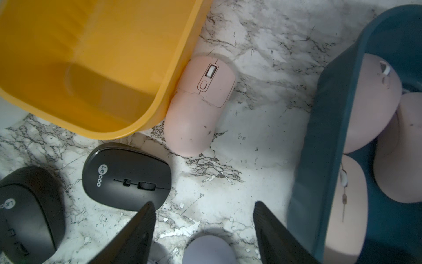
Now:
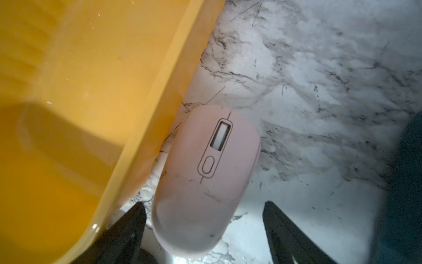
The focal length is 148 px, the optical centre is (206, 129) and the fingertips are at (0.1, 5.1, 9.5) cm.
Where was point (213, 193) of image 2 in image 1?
[206, 99]
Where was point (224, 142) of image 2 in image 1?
[213, 74]
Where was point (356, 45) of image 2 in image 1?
[296, 26]
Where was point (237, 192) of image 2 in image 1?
[221, 102]
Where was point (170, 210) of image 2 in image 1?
[179, 111]
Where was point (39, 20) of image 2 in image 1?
[81, 2]
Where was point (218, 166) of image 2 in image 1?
[209, 86]
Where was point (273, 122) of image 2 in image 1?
[245, 73]
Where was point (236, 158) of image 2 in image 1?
[220, 83]
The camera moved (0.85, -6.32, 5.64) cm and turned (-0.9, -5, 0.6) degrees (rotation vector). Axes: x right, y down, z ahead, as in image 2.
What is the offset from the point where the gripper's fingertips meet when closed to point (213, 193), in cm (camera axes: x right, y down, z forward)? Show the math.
In image 1: (206, 99)
Lens distortion: small, but non-square pixels can throw off triangulation
Depth ≈ 8.7 cm
Right of the camera ≈ 0.4 cm
Down from the camera ≈ 3.5 cm
Offset = (right, down, depth) − fingertips = (0.4, 3.5, 8.7) − (0.1, 5.1, 9.5) = (0.3, -1.6, -0.8) cm
Between the fingers? maybe
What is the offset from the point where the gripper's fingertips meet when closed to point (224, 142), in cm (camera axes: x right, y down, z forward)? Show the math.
In image 1: (213, 74)
Lens distortion: small, but non-square pixels can throw off triangulation
Depth ≈ 9.6 cm
Right of the camera = (x − centre x) × depth ÷ focal length = (224 − 206) × 9.6 ÷ 148 = 1.2 cm
Down from the camera = (y − centre y) × depth ÷ focal length = (142 − 129) × 9.6 ÷ 148 = 0.8 cm
Offset = (right, down, depth) − fingertips = (1.2, 0.8, 9.6) − (0.1, 5.1, 9.5) = (1.1, -4.3, 0.1) cm
Between the fingers? no
